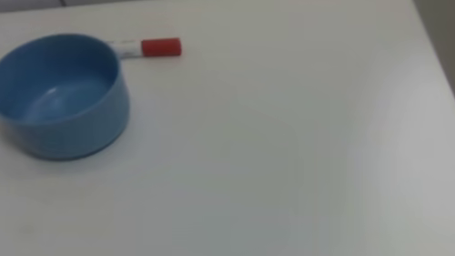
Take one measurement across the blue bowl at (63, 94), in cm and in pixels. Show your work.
Actual size ≈ 11.9 cm
Edge pixels: (63, 35), (63, 159)
Apparent size = 159 − 35 = 124 px
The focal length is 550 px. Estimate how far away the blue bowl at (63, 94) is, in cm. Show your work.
Distance = focal length × actual size ÷ apparent size = 550 × 11.9 ÷ 124 = 52.8 cm
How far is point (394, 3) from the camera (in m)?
0.64
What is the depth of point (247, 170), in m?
0.49
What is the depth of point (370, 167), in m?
0.49
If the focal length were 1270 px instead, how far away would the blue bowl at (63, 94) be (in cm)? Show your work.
Distance = focal length × actual size ÷ apparent size = 1270 × 11.9 ÷ 124 = 121.9 cm
